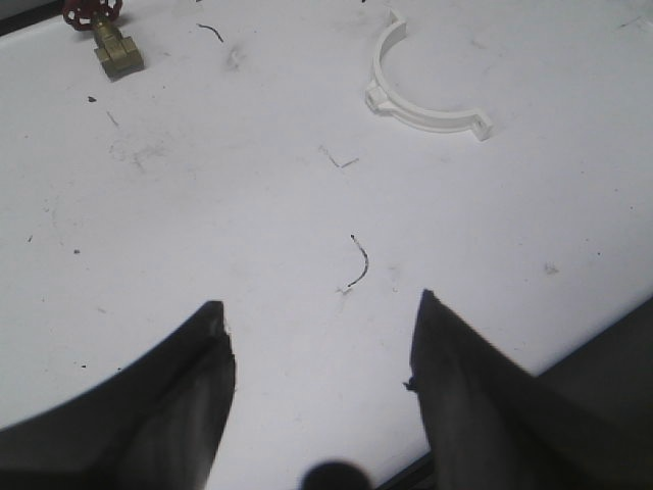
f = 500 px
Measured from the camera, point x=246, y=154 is 413 mm away.
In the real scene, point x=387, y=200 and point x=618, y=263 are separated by 177 mm, point to point.
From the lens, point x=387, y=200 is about 396 mm away.
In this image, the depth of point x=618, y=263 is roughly 375 mm.
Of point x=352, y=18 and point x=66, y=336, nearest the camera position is point x=66, y=336.
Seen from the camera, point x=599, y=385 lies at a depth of 336 mm.
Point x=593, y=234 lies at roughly 386 mm from the camera.
